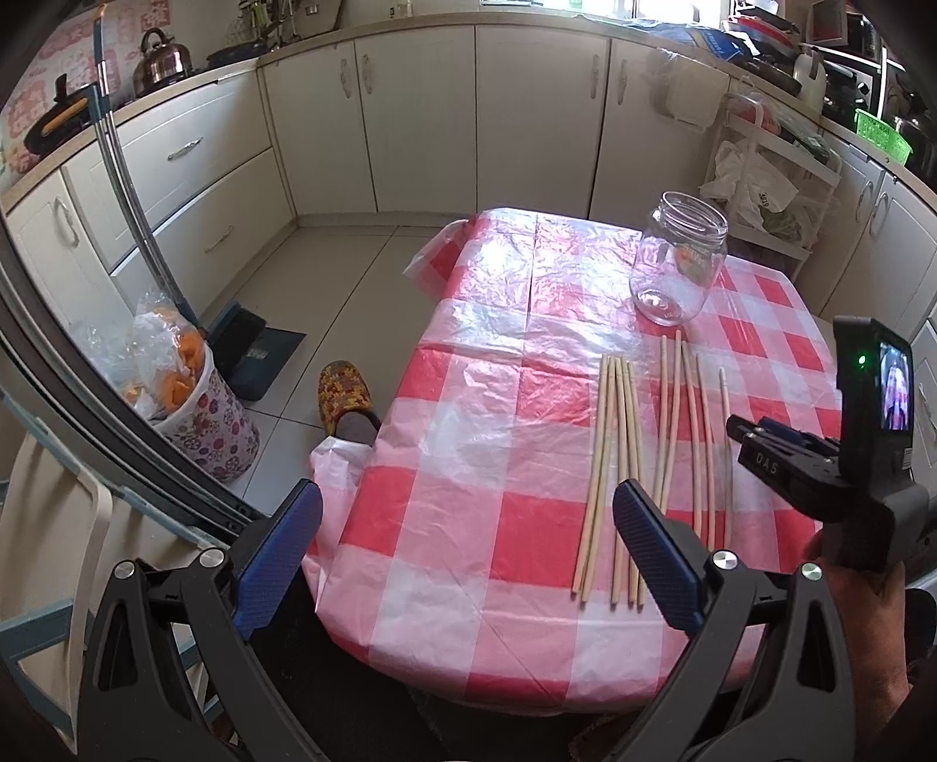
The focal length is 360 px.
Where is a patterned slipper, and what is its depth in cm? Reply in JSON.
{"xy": [343, 390], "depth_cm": 67.1}
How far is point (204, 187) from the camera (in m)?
0.76
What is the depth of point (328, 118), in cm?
91.6
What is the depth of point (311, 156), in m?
1.04
